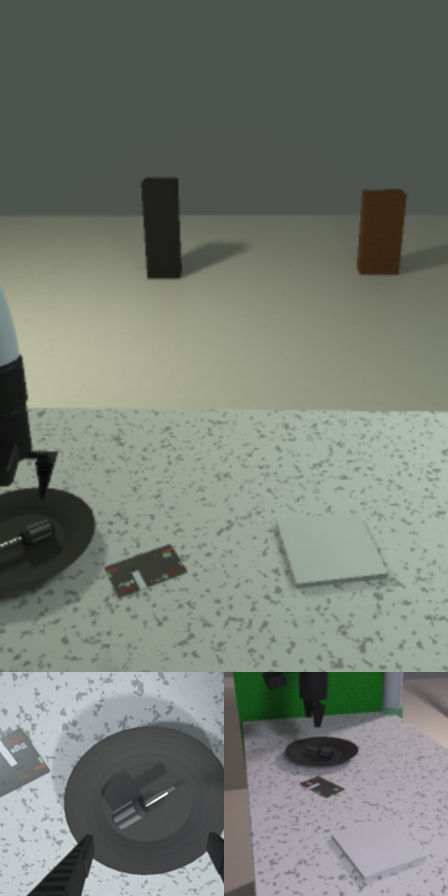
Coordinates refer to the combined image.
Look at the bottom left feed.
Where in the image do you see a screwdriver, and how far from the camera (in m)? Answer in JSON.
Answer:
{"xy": [136, 809], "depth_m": 0.184}

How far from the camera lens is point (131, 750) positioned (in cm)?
17.3

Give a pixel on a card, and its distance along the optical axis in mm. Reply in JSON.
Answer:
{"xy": [4, 766], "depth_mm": 210}

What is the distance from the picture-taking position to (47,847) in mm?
250

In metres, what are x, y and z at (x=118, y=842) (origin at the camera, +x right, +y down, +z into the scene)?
(0.011, 0.072, 0.224)

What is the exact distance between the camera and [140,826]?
21.6 cm

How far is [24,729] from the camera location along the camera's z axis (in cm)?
19.1

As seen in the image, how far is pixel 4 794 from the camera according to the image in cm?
22.4

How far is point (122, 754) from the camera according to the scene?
0.579 ft

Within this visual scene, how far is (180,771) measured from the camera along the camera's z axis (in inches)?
7.10

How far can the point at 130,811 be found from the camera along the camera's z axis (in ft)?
0.61

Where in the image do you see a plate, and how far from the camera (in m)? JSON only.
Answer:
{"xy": [142, 776], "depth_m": 0.190}
